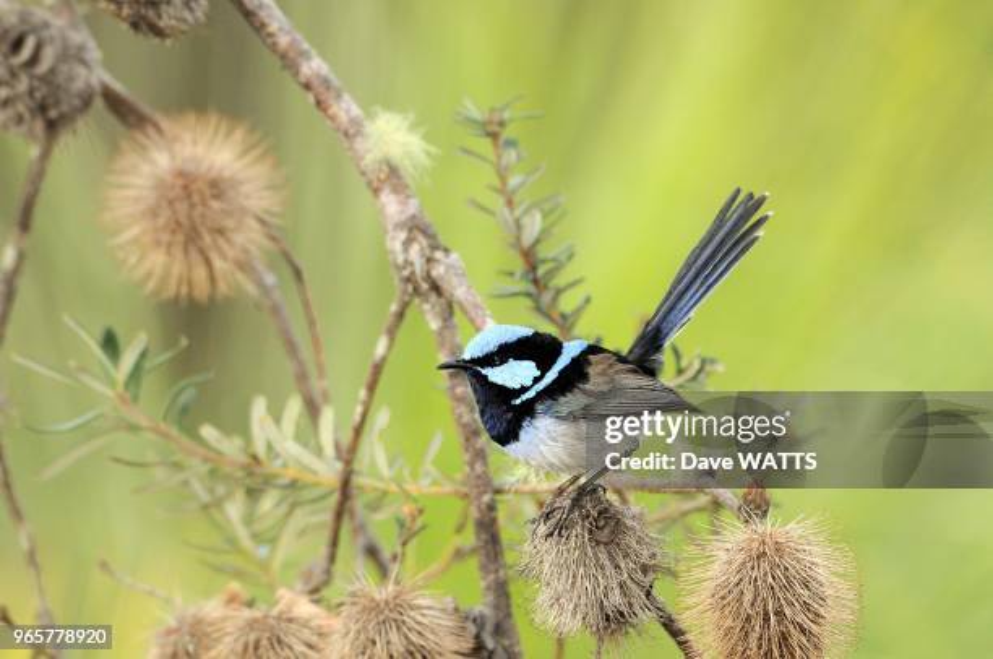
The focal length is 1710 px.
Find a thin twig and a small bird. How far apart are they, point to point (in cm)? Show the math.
Thin twig: pixel (356, 439), depth ≈ 53.0 cm
Small bird: pixel (594, 375), depth ≈ 48.9 cm
Offset across the image ≈ 7.5 cm
Depth offset = 53.0 - 48.9 = 4.1 cm
Distance = √(offset across the image² + depth offset²) = √(7.5² + 4.1²) = 8.5 cm
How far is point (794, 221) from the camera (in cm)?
75.5
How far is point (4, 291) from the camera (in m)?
0.543
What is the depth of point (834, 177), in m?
0.756
